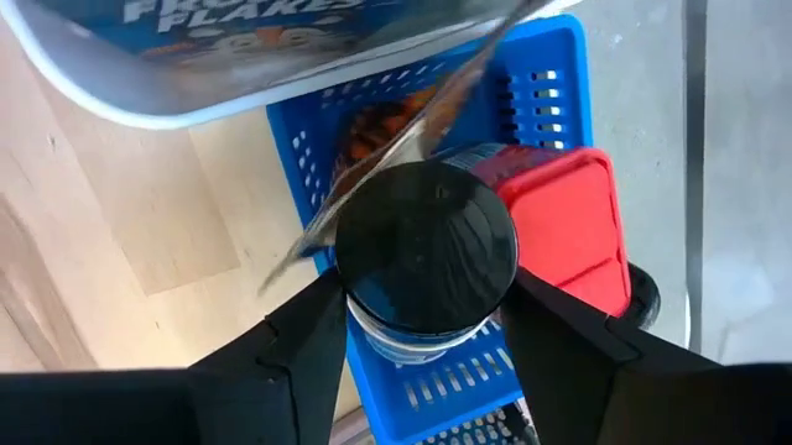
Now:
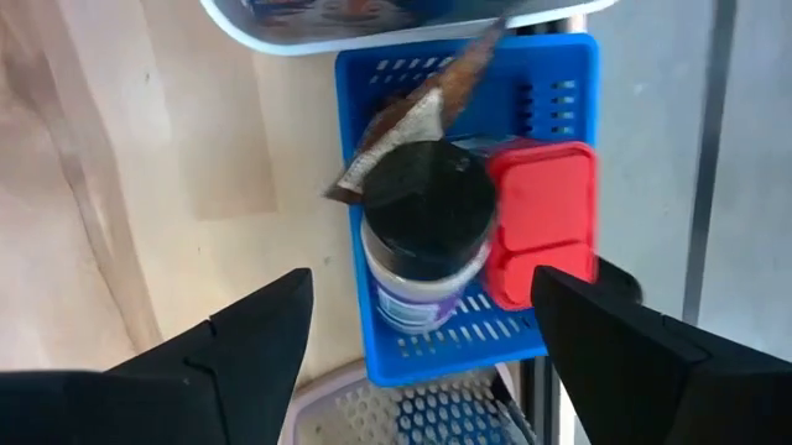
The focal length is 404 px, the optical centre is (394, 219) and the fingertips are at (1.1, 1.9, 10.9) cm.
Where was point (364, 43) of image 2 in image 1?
[294, 92]
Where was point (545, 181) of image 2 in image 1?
[561, 202]
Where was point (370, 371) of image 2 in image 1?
[377, 435]
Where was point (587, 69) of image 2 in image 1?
[573, 55]
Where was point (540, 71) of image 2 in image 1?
[518, 62]
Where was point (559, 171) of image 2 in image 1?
[575, 187]
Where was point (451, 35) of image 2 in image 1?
[409, 60]
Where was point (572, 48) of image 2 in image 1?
[553, 35]
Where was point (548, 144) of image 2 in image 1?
[554, 157]
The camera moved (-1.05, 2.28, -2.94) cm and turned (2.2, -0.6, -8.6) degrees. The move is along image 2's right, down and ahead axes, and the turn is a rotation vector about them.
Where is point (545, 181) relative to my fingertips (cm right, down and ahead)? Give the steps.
Match in image 1: (561, 202)
Lens distortion: small
Corrected for the turn = (561, 202) rotated by (-2.2, 0.6, 8.6) degrees = (566, 243)
Disparity in y = 243 − 181 = 62 px
Pixels from centre = 243 − 219 = 24 px
Depth = (focal length × move down − pixels from centre × move ahead) / disparity = (404 × 2.28 − 24 × (-2.94)) / 62 = (921.12 − (-70.56)) / 62 = 991.68 / 62 = 16.0 cm
Right of the camera = (x − centre x) × depth / focal length = (545 − 394) × 16.0 / 404 = 6.0 cm
Down from the camera = (y − centre y) × depth / focal length = (181 − 219) × 16.0 / 404 = -1.5 cm
From the fingertips = (right, down, depth) − fingertips = (6.0, -1.5, 16.0) − (1.1, 1.9, 10.9) = (4.9, -3.4, 5.1) cm
Would closing now pinch that exact spot? no
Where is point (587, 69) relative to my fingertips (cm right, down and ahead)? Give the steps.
Match in image 1: (573, 55)
Lens distortion: small
Corrected for the turn = (573, 55) rotated by (-2.2, 0.6, 8.6) degrees = (597, 100)
Disparity in y = 100 − 69 = 31 px
Pixels from centre = 100 − 219 = -119 px
Depth = (focal length × move down − pixels from centre × move ahead) / disparity = (404 × 2.28 − (-119) × (-2.94)) / 31 = (921.12 − 349.86) / 31 = 571.26 / 31 = 18.4 cm
Right of the camera = (x − centre x) × depth / focal length = (587 − 394) × 18.4 / 404 = 8.8 cm
Down from the camera = (y − centre y) × depth / focal length = (69 − 219) × 18.4 / 404 = -6.8 cm
From the fingertips = (right, down, depth) − fingertips = (8.8, -6.8, 18.4) − (1.1, 1.9, 10.9) = (7.7, -8.7, 7.5) cm
Would closing now pinch that exact spot? no
